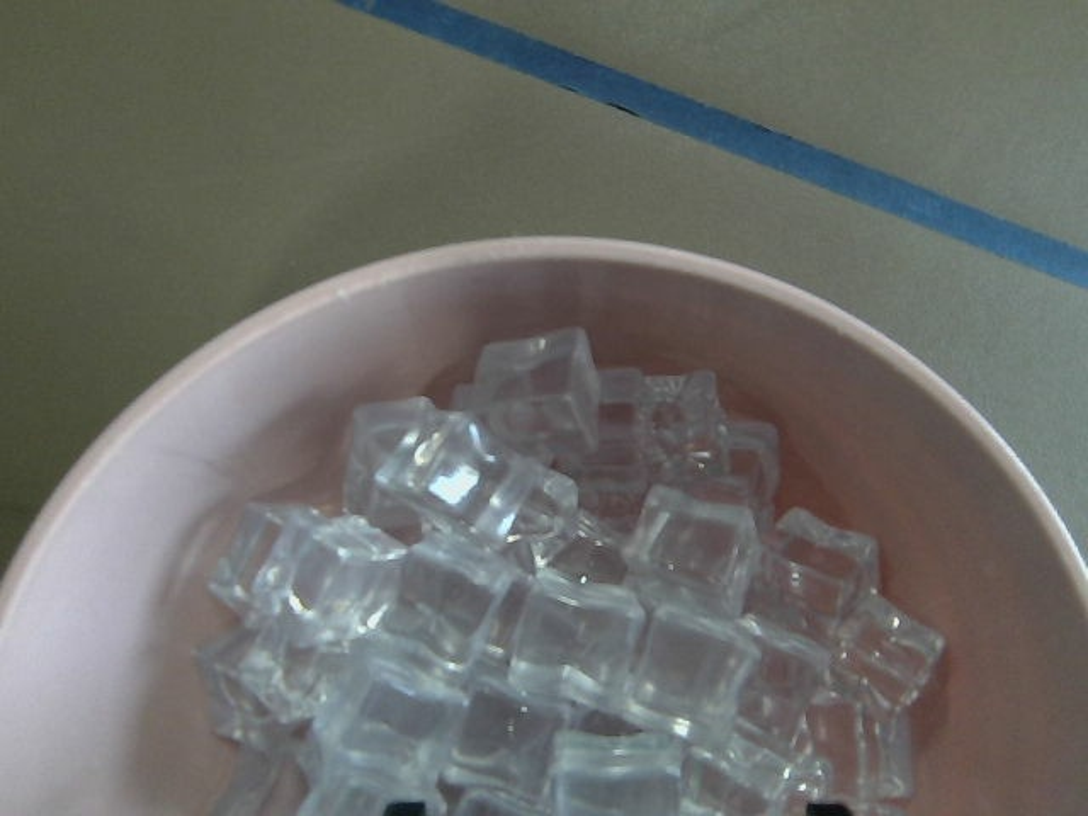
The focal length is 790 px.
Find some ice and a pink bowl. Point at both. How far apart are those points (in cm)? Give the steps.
Ice: at (602, 774), depth: about 15.6 cm
Pink bowl: at (107, 611), depth: about 15.2 cm
Difference across the image: about 10.2 cm
Depth difference = 15.6 - 15.2 = 0.4 cm
Distance = sqrt(difference across the image^2 + depth difference^2) = sqrt(10.2^2 + 0.4^2) = 10.2 cm
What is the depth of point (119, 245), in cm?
22.1
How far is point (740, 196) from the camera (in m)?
0.223
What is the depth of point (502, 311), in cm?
15.4
